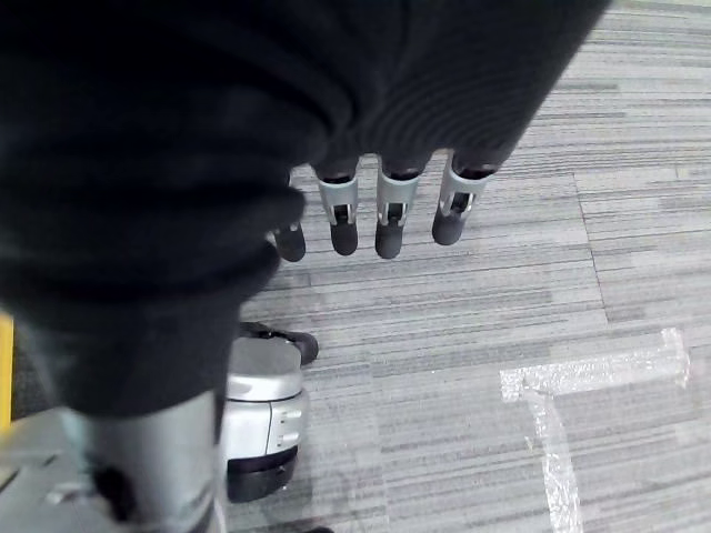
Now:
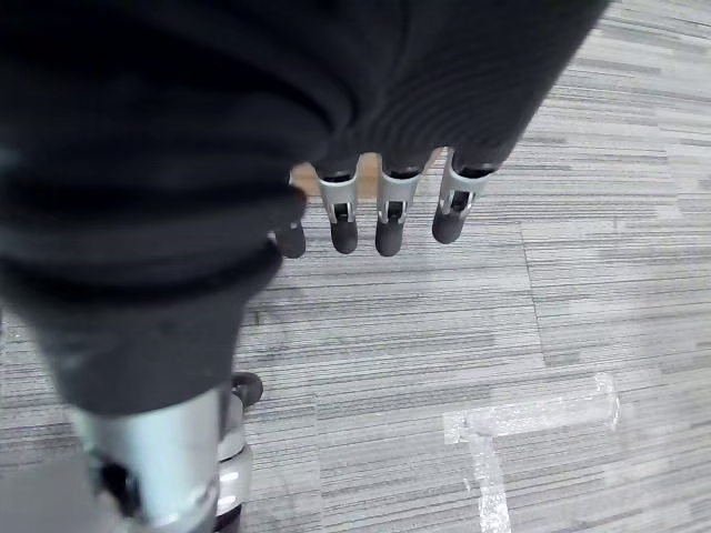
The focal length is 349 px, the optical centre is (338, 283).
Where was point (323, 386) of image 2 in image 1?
[377, 345]
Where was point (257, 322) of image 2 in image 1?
[309, 283]
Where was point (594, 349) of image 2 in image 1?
[660, 303]
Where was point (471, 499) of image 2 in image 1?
[534, 457]
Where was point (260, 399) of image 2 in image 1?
[317, 357]
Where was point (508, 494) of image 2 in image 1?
[572, 453]
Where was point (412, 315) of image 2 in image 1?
[462, 274]
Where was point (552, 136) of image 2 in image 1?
[603, 82]
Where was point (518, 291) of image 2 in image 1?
[574, 245]
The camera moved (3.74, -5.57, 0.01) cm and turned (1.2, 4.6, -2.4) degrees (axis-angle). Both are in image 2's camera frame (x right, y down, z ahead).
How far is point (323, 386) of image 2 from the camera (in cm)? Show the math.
Match in image 1: (377, 345)
Lens distortion: small
Corrected for the turn = (377, 345) rotated by (-1.2, -4.6, 2.4) degrees = (346, 353)
Disparity in y = 353 − 386 = -33 px
Pixels from centre = 353 − 283 = 70 px
Depth = (focal length × move down − pixels from centre × move ahead) ÷ disparity = (349 × (-5.57) − 70 × 0.01) ÷ (-33) = (-1943.93 − 0.7) ÷ (-33) = -1944.63 ÷ (-33) = 58.9 cm
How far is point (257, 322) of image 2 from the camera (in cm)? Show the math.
Match in image 1: (309, 283)
Lens distortion: small
Corrected for the turn = (309, 283) rotated by (-1.2, -4.6, 2.4) degrees = (280, 289)
Disparity in y = 289 − 322 = -33 px
Pixels from centre = 289 − 283 = 6 px
Depth = (focal length × move down − pixels from centre × move ahead) ÷ disparity = (349 × (-5.57) − 6 × 0.01) ÷ (-33) = (-1943.93 − 0.06) ÷ (-33) = -1943.99 ÷ (-33) = 58.9 cm
